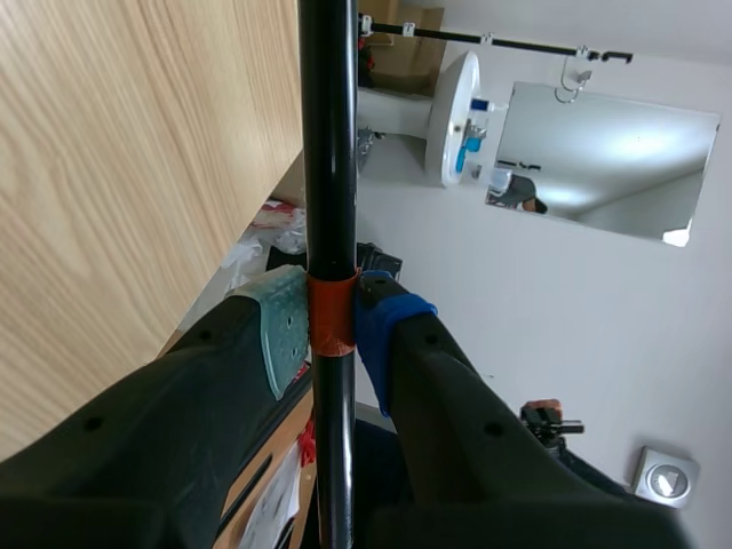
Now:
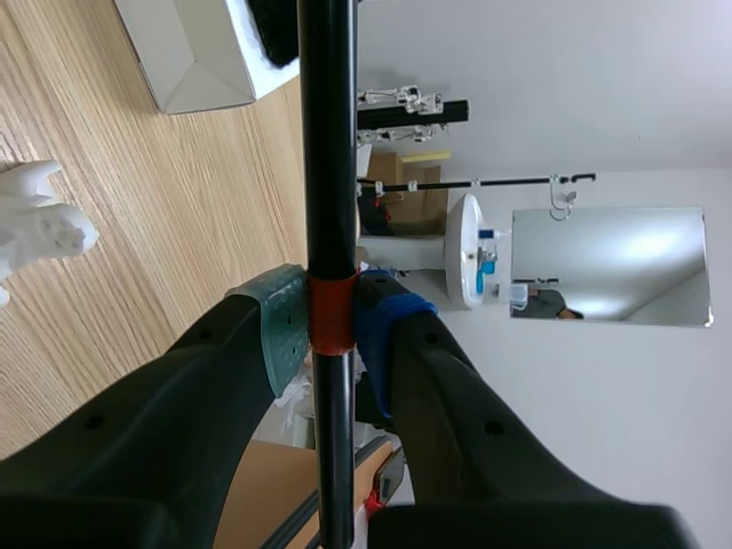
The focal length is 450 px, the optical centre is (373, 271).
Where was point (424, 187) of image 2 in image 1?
[421, 33]
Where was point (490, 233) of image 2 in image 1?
[483, 105]
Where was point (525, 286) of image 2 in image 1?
[509, 172]
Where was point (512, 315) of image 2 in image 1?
[488, 201]
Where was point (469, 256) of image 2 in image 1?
[456, 128]
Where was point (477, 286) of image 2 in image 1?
[457, 164]
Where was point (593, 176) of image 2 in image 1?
[628, 57]
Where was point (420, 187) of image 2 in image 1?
[416, 32]
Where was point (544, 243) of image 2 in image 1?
[541, 126]
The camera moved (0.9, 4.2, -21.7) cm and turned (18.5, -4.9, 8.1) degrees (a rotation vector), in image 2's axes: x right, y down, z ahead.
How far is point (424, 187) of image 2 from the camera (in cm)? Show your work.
Match in image 1: (421, 33)
Lens distortion: small
Corrected for the turn = (421, 33) rotated by (-18.5, 4.9, -8.1) degrees = (432, 189)
Disparity in x = 432 - 424 = 8 px, too small to triangulate
Depth by eye ≈ 179.3 cm
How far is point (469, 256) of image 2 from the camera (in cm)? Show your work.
Match in image 1: (456, 128)
Lens distortion: small
Corrected for the turn = (456, 128) rotated by (-18.5, 4.9, -8.1) degrees = (481, 264)
Disparity in x = 481 - 469 = 12 px
Pixels from centre = 481 - 373 = 108 px
Depth = (focal length · move right - pixels from centre · move ahead) / disparity = (450 · 0.9 - 108 · (-21.7)) / 12 = (405 - (-2343.6)) / 12 = 2748.6 / 12 = 229.0 cm
